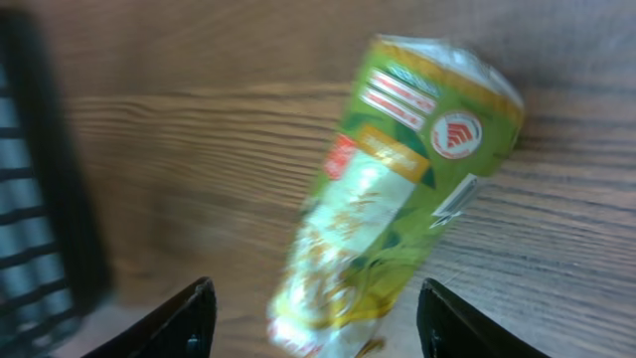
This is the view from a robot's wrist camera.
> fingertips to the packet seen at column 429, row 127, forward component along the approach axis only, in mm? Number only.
26
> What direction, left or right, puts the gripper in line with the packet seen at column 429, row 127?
right
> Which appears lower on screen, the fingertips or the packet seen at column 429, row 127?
the fingertips
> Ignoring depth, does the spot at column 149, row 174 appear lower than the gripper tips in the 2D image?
no
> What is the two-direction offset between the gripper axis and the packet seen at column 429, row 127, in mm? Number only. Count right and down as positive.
(36, -44)
